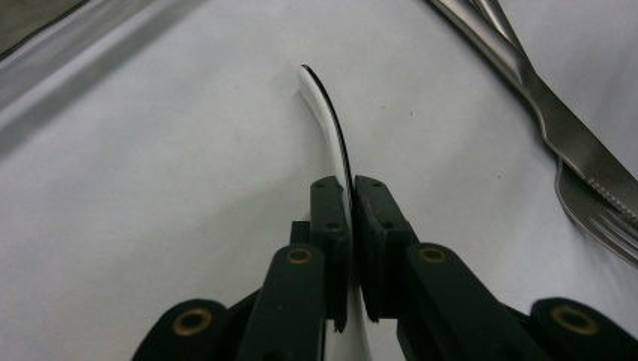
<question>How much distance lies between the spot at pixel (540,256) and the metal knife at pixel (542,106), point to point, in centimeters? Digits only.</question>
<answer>6.7</answer>
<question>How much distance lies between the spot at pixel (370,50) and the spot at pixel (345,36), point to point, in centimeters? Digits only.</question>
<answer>1.2</answer>
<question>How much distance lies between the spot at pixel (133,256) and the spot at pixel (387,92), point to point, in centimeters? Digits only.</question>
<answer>11.0</answer>
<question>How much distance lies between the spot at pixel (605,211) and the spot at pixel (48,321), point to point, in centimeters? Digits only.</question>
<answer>21.1</answer>
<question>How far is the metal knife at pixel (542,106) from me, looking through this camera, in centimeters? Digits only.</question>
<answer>14.6</answer>
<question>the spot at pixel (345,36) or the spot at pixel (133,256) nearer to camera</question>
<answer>spot at pixel (133,256)</answer>
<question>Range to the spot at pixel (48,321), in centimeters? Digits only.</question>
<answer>8.9</answer>
